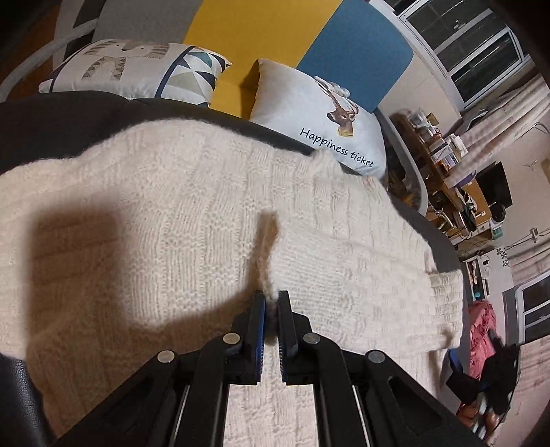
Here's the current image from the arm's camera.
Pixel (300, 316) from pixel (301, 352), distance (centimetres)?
2.4cm
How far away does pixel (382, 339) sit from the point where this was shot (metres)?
0.163m
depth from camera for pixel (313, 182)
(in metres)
0.194m
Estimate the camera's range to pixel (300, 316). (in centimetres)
10.0cm
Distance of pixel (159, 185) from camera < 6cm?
no
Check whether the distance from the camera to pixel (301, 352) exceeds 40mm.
yes
